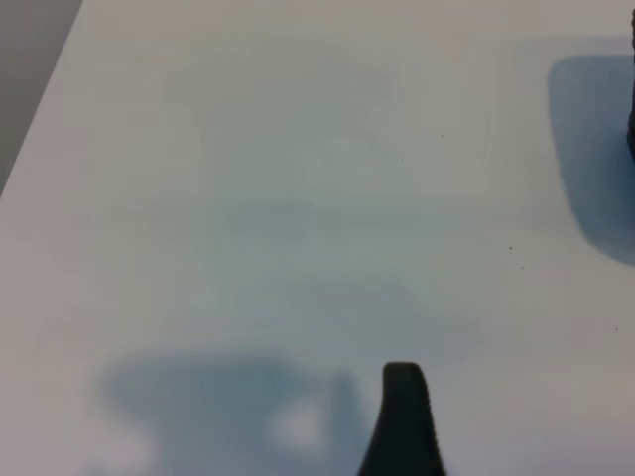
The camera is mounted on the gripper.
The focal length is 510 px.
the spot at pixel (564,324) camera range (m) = 0.314
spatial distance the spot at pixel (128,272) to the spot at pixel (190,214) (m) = 0.057
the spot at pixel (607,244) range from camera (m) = 0.345
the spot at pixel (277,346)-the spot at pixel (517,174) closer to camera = spot at pixel (277,346)
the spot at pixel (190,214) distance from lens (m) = 0.362
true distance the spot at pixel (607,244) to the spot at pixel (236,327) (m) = 0.250
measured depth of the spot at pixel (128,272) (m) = 0.338
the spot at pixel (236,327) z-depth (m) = 0.316
